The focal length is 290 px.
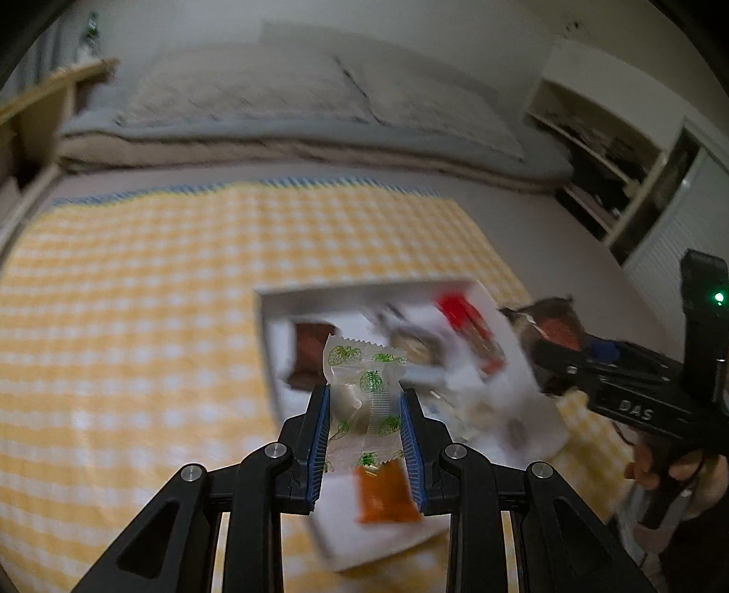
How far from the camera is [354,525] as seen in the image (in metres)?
0.218

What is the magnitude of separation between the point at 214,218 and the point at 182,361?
0.282 meters

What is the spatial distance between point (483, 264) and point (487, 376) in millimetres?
268

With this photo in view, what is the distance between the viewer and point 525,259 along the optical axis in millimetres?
683

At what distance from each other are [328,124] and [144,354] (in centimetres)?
73.7

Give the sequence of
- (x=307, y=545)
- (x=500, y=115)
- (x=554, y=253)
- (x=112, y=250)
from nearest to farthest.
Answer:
1. (x=307, y=545)
2. (x=112, y=250)
3. (x=554, y=253)
4. (x=500, y=115)

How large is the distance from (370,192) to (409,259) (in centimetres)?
22.2

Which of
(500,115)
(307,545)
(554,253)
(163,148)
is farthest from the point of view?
(500,115)

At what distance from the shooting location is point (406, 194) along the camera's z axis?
0.686 metres

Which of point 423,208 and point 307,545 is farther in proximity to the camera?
point 423,208

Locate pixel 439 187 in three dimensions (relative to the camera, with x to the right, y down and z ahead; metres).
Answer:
(0.223, -0.332, 0.838)

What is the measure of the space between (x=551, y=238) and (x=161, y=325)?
106.4cm

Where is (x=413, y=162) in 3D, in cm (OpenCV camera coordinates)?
(15.4, -42.9, 87.6)

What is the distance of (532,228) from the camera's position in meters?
0.850

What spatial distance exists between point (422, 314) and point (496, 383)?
0.147m

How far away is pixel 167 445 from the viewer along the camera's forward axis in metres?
0.218

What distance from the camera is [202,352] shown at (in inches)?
11.90

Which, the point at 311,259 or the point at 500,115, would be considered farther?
the point at 500,115

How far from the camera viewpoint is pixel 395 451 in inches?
4.83

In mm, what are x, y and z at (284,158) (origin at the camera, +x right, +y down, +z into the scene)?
(-215, -381, 732)

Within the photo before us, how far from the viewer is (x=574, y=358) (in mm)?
132

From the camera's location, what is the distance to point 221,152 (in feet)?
2.121

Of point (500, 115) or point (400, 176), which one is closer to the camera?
point (400, 176)
